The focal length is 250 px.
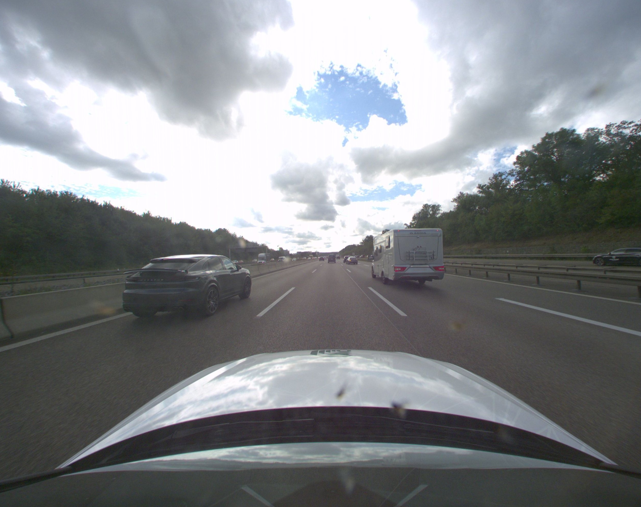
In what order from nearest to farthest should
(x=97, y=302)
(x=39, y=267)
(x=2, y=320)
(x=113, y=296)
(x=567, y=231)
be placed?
(x=113, y=296) → (x=97, y=302) → (x=2, y=320) → (x=567, y=231) → (x=39, y=267)

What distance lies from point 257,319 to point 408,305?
4356 millimetres

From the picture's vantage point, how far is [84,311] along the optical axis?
4.01 meters

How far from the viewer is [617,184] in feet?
86.5

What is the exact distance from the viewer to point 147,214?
78283 millimetres

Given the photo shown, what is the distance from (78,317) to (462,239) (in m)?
63.9

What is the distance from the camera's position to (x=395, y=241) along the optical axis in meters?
10.9

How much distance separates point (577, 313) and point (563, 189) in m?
45.4

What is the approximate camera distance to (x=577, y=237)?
93.5ft

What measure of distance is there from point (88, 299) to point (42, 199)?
234 feet

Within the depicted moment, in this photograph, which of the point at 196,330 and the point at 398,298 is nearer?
the point at 196,330

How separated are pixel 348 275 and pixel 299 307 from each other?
39.2ft

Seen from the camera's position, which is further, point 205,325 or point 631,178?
point 631,178

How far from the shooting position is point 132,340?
167 inches

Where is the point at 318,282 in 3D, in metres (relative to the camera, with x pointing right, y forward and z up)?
(-0.11, 14.53, -1.70)

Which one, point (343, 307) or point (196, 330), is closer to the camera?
point (196, 330)

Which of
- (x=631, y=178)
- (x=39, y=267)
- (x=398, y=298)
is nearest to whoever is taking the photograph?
(x=398, y=298)

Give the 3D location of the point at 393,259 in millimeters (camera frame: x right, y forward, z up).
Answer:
(3326, 11194, -289)

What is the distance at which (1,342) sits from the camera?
16.3ft

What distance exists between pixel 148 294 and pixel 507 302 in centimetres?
931

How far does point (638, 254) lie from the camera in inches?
684

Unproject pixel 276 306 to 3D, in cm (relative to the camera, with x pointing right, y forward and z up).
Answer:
(-136, 786, -163)

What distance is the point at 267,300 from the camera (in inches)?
348
